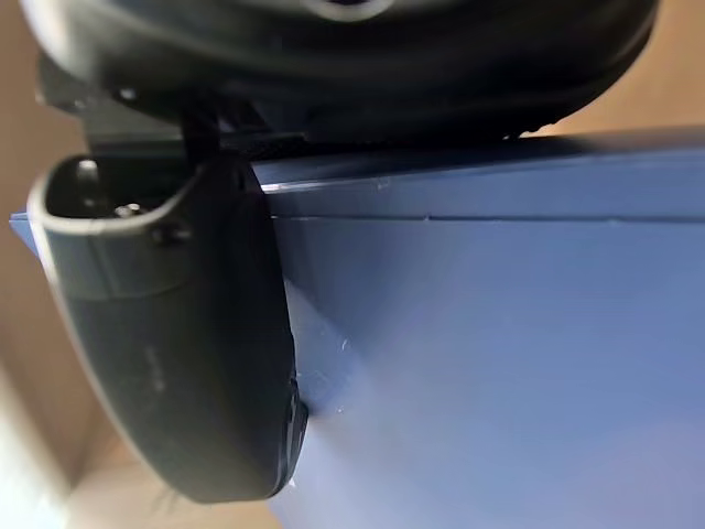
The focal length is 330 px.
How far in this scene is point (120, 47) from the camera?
43 millimetres

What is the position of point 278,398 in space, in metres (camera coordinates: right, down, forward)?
(-0.017, 0.028, 0.072)

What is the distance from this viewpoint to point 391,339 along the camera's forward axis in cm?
7.2

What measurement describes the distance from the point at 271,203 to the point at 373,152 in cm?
2.4

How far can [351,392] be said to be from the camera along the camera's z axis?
0.297ft

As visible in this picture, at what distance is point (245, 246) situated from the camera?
5.8 cm

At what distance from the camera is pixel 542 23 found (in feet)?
0.14

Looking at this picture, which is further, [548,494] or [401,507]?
[401,507]

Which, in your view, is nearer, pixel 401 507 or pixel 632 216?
pixel 632 216

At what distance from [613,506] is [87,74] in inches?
4.59

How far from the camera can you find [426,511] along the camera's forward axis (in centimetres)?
10.5

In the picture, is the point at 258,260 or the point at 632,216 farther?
the point at 258,260

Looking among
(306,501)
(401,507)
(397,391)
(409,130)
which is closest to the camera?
(409,130)

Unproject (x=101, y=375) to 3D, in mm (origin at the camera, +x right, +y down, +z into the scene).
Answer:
(-40, 17, 51)

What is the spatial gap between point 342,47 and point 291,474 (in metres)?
0.09

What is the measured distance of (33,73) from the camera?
312mm

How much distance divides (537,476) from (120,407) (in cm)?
8.3

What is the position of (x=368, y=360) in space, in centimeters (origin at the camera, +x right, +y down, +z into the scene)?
(0.3, 2.3, 8.0)

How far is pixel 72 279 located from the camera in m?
0.04

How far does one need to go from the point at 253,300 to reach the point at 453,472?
0.234 ft

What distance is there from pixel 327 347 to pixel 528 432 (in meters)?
0.05

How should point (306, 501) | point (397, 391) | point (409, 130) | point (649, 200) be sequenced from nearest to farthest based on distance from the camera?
1. point (649, 200)
2. point (409, 130)
3. point (397, 391)
4. point (306, 501)

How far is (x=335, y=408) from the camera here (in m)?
0.10
